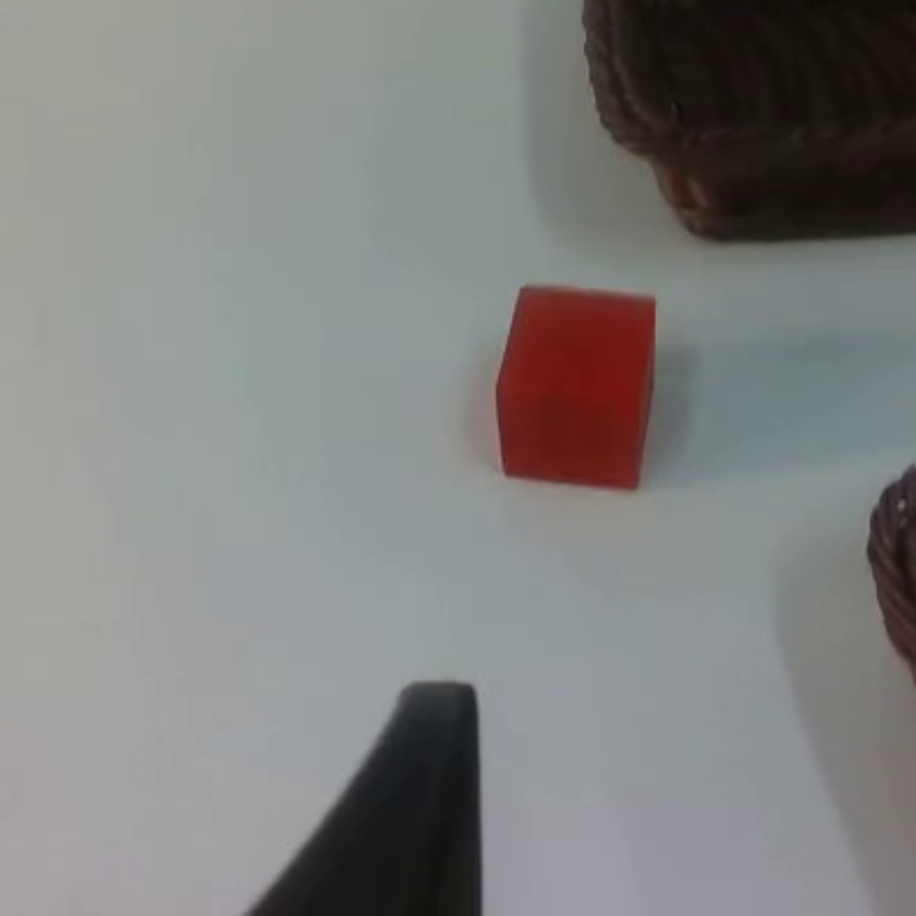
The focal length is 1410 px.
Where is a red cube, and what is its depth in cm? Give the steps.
Location: (575, 388)
Edge pixels: (562, 484), (586, 289)
Apparent size = √((586 − 562)² + (484 − 289)²) = 196 px
Physical size ≈ 6.8 cm
Depth = focal length × physical size ÷ apparent size = 1410 × 6.8 ÷ 196 = 48.9 cm
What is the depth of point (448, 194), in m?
0.599
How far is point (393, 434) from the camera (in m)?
0.518
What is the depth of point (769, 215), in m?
0.548
